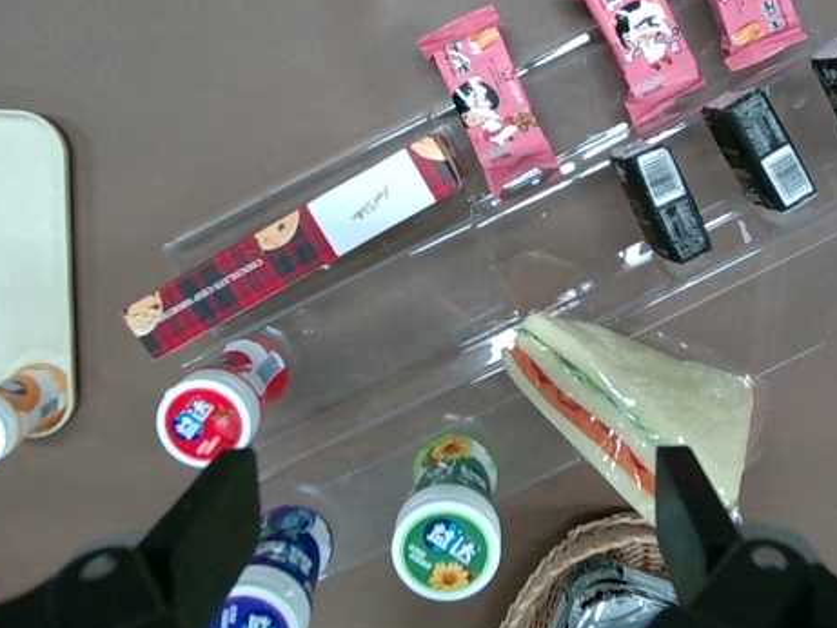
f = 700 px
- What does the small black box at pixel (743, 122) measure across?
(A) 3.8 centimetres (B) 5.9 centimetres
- A
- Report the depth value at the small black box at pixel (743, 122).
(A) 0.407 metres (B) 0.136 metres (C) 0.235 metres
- A
